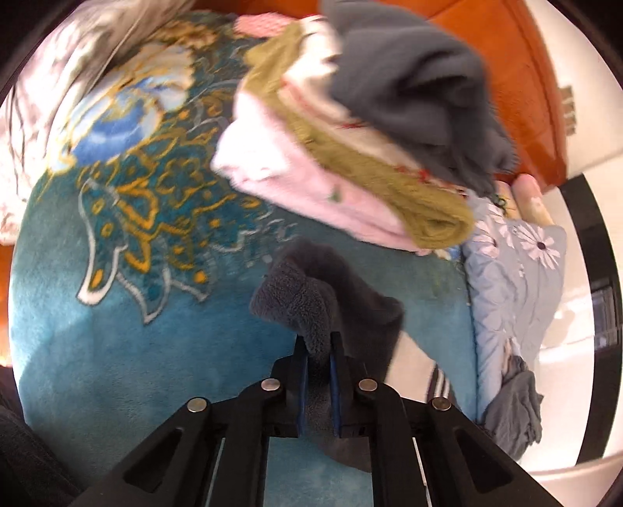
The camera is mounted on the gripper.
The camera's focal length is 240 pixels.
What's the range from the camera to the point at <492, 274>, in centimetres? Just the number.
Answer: 39.0
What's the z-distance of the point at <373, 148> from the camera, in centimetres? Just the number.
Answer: 13.7
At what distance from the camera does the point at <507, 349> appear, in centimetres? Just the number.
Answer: 40.4
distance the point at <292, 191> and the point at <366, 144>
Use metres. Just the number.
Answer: 0.066
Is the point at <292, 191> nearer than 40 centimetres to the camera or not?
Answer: yep
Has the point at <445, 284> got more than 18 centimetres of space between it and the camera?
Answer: yep
